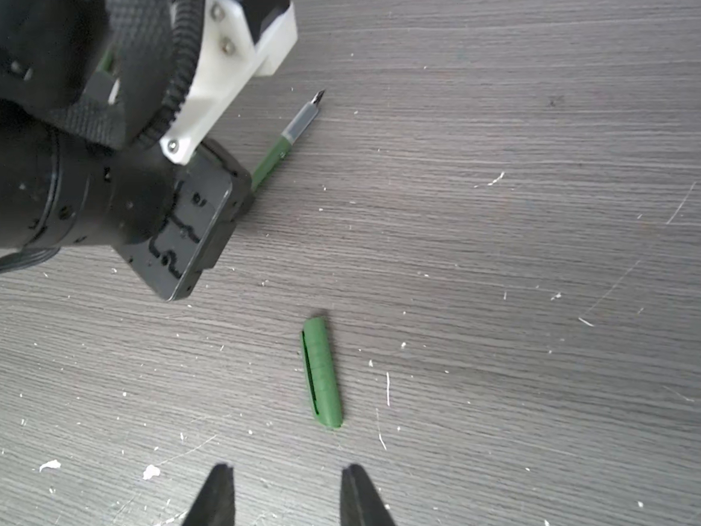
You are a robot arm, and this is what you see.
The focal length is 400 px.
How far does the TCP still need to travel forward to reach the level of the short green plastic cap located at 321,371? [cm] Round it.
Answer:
12 centimeters.
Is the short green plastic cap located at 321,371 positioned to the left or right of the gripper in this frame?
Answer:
Right.
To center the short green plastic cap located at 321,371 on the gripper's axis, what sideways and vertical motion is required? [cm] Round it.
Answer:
Right by 1 centimeter, then down by 8 centimeters.
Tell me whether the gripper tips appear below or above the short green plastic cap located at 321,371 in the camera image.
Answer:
In the camera image, the gripper tips are below the short green plastic cap located at 321,371.
